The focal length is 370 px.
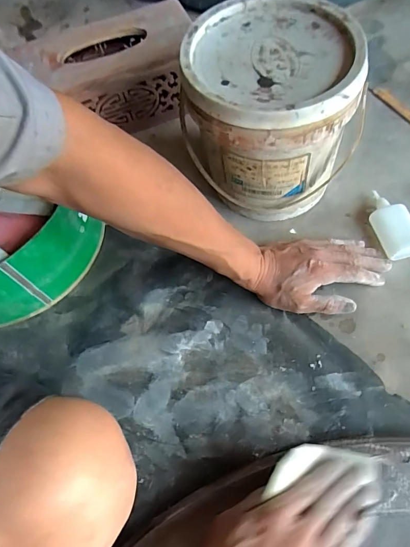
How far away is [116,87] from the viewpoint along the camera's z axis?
0.567 metres

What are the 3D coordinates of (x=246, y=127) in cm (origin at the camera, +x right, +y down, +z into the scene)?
(4.3, -13.8, 36.9)

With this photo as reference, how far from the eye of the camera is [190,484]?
1.169ft

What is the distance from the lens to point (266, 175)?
0.427 meters

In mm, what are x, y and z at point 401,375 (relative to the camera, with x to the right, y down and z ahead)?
(224, 116, 380)

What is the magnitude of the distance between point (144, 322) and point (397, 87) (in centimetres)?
54.4

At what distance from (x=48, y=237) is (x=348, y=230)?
36.3cm

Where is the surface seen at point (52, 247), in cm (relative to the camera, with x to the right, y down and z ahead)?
(-16.3, -2.5, 42.9)

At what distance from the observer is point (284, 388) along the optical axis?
39.3cm

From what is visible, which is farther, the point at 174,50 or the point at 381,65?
the point at 381,65

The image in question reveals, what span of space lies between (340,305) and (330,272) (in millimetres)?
40

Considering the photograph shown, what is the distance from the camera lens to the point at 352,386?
381 mm

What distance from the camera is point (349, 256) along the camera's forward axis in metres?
0.431

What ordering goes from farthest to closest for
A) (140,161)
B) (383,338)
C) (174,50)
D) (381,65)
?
(381,65) > (174,50) > (383,338) > (140,161)

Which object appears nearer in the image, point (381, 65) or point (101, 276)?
point (101, 276)

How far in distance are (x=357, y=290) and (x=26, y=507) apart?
38.6cm

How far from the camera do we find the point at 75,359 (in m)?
0.436

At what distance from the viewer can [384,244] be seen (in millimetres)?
458

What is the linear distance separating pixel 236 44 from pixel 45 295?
1.179 feet

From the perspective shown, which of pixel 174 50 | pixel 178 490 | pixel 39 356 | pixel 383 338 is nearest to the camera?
pixel 178 490

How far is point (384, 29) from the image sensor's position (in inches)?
26.32

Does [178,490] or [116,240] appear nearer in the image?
[178,490]

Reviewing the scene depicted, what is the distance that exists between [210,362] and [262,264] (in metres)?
0.128
